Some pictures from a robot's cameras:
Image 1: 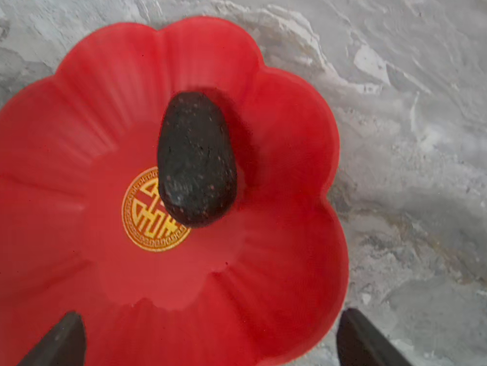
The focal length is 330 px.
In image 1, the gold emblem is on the left.
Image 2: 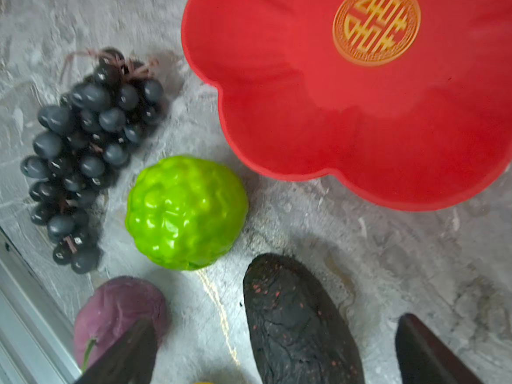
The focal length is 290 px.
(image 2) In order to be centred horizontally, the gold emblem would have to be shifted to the left.
